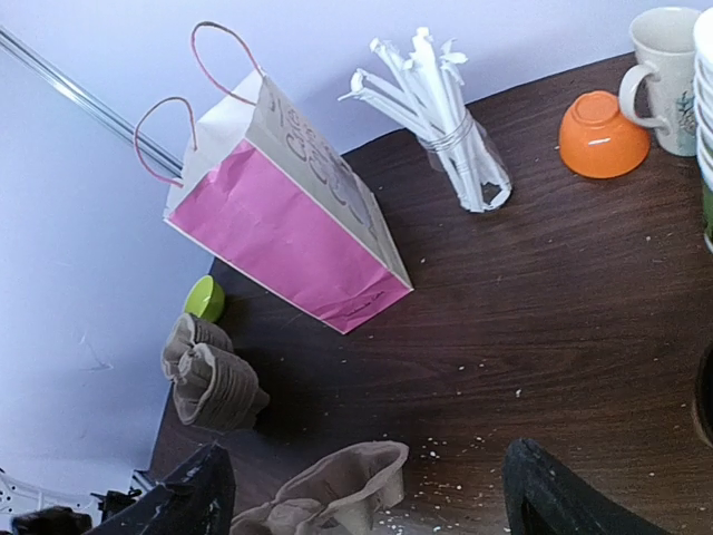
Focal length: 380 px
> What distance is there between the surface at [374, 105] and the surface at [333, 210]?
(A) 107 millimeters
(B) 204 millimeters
A
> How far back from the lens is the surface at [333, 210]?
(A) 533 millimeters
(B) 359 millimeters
B
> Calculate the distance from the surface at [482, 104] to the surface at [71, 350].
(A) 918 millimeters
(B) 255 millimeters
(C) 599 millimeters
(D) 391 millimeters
A
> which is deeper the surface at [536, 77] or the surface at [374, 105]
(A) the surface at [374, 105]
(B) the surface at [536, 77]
B
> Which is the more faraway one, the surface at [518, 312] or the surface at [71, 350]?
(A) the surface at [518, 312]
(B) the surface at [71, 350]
B
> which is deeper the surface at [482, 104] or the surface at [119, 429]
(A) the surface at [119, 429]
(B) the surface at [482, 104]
A
